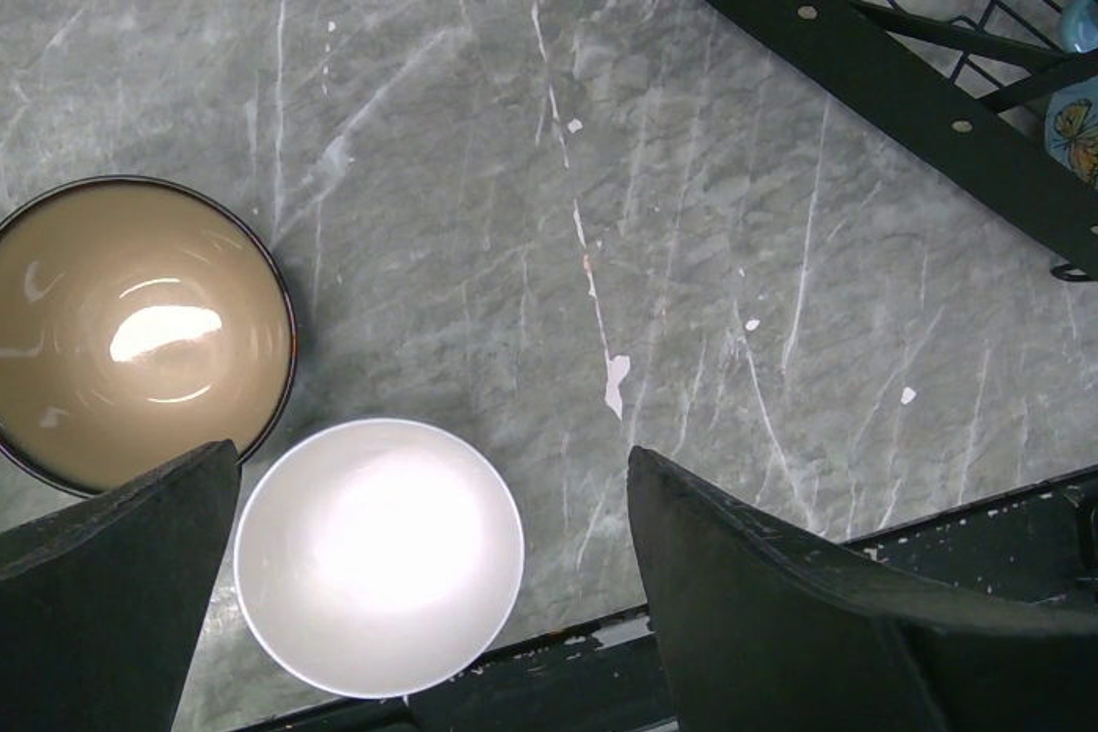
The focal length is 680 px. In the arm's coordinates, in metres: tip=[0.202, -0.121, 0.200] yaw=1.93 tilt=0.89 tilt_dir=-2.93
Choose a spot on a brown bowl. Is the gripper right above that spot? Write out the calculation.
Brown bowl: pixel (123, 349)
Spot straight below the gripper: (384, 420)
Offset right in the picture ≈ -0.113 m
Offset up in the picture ≈ 0.029 m
Picture right, in the arm's axes = (cos(yaw), sin(yaw)) = (cos(1.93), sin(1.93)) = (-0.352, 0.936)
Picture up, in the arm's axes = (-sin(yaw), cos(yaw)) = (-0.936, -0.352)
Move = offset right × picture right + offset up × picture up = -0.113 × (-0.352, 0.936) + 0.029 × (-0.936, -0.352) = (0.013, -0.116) m
Target = tip + move = (0.202, -0.121) + (0.013, -0.116) = (0.215, -0.237) m
Length of the move = √(0.013² + (-0.116)²) = 0.117 m
Lined up (within 0.02 m)? 0.117 ≥ 0.02, so no
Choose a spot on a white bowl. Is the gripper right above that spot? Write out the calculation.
White bowl: pixel (377, 530)
Spot straight below the gripper: (384, 420)
Offset right in the picture ≈ 0.001 m
Offset up in the picture ≈ -0.057 m
Picture right, in the arm's axes = (cos(yaw), sin(yaw)) = (cos(1.93), sin(1.93)) = (-0.352, 0.936)
Picture up, in the arm's axes = (-sin(yaw), cos(yaw)) = (-0.936, -0.352)
Move = offset right × picture right + offset up × picture up = 0.001 × (-0.352, 0.936) + (-0.057) × (-0.936, -0.352) = (0.053, 0.021) m
Target = tip + move = (0.202, -0.121) + (0.053, 0.021) = (0.255, -0.100) m
Length of the move = √(0.053² + 0.021²) = 0.057 m
Lined up (within 0.02 m)? 0.057 ≥ 0.02, so no
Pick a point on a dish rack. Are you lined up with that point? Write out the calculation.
Dish rack: pixel (984, 51)
Spot straight below the gripper: (384, 420)
Offset right in the picture ≈ 0.245 m
Offset up in the picture ≈ 0.158 m
Picture right, in the arm's axes = (cos(yaw), sin(yaw)) = (cos(1.93), sin(1.93)) = (-0.352, 0.936)
Picture up, in the arm's axes = (-sin(yaw), cos(yaw)) = (-0.936, -0.352)
Move = offset right × picture right + offset up × picture up = 0.245 × (-0.352, 0.936) + 0.158 × (-0.936, -0.352) = (-0.234, 0.174) m
Target = tip + move = (0.202, -0.121) + (-0.234, 0.174) = (-0.032, 0.053) m
Length of the move = √((-0.234)² + 0.174²) = 0.292 m
Lined up (within 0.02 m)? 0.292 ≥ 0.02, so no
